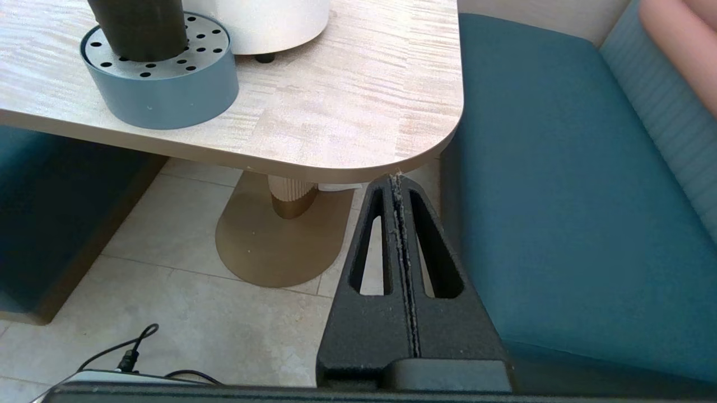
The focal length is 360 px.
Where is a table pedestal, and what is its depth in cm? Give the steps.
Position in the image: (277, 251)
Endpoints: (218, 222), (341, 243)
Size in pixels = √((341 - 218)² + (243 - 222)²) = 125 px
Real size ≈ 39.3 cm
Distance from the camera = focal length · real size / size in pixels = 360 · 39.3 / 125 = 113.2 cm
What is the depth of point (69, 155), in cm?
82.4
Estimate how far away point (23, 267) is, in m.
0.770
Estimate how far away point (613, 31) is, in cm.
112.7
